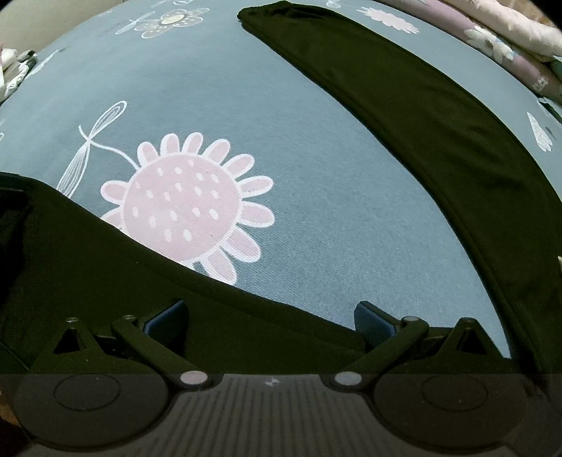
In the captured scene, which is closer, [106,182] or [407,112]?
[106,182]

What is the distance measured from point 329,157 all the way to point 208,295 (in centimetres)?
13.5

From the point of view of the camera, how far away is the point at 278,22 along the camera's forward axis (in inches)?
11.78

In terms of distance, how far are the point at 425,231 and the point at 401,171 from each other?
2.17 inches

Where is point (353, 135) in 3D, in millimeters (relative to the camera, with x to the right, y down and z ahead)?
(69, -93, 207)

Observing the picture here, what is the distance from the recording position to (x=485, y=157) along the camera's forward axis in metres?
0.199

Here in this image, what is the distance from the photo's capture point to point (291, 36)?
10.97 inches

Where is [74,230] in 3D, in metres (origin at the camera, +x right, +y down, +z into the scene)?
(-0.155, -0.010, 0.162)

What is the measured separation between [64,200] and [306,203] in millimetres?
205

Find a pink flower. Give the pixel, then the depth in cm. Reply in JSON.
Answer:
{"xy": [185, 207], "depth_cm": 17.6}

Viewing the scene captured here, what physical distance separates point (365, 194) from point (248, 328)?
4.87 inches

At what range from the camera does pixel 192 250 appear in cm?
16.4

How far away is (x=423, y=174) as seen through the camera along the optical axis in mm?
187

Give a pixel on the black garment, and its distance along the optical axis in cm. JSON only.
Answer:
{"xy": [438, 140], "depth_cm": 20.3}

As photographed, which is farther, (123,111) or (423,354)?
(123,111)

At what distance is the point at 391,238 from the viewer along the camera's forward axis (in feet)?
0.551

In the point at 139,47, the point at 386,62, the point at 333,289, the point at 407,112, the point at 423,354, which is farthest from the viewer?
the point at 139,47

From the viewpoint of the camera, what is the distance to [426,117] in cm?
21.6

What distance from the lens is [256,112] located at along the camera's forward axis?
21.6 centimetres
